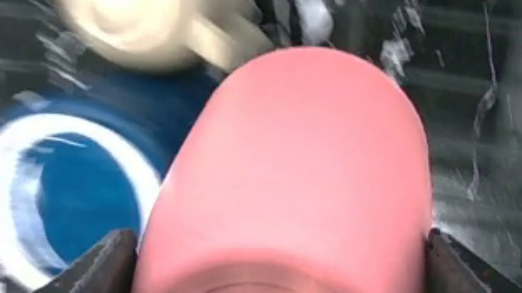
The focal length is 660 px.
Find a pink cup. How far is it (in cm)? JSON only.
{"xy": [286, 236], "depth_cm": 11.7}
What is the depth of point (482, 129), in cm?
30.1
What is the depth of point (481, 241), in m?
0.314
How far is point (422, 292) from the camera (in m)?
0.138
